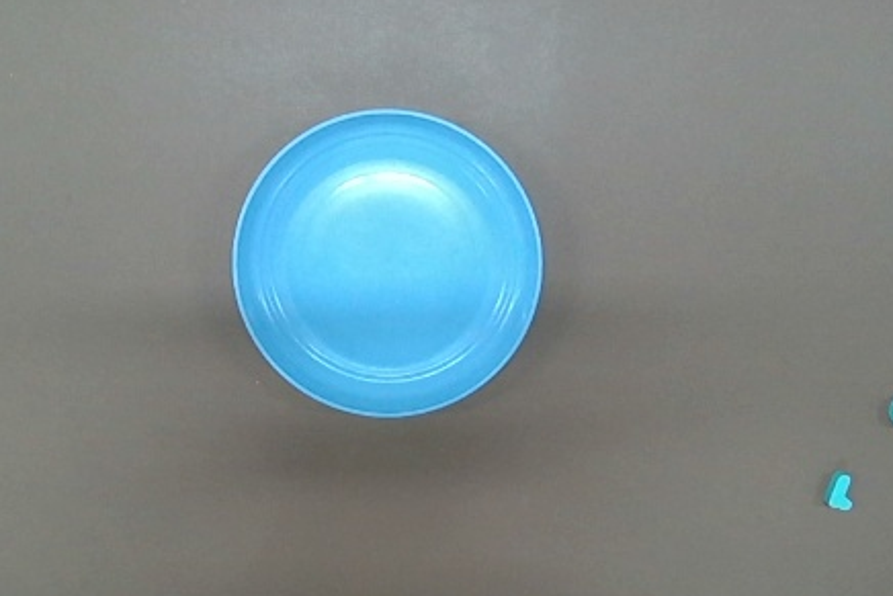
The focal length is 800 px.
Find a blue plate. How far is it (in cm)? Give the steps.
Position in the image: (388, 236)
Endpoints: (234, 264), (541, 264)
Size in the image = 541 - 234 = 307 px
Physical size ~ 19.7 cm
Depth = focal length * physical size / size in the image = 800 * 19.7 / 307 = 51.3 cm
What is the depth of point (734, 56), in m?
0.499
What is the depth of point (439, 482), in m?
0.562
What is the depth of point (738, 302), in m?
0.531
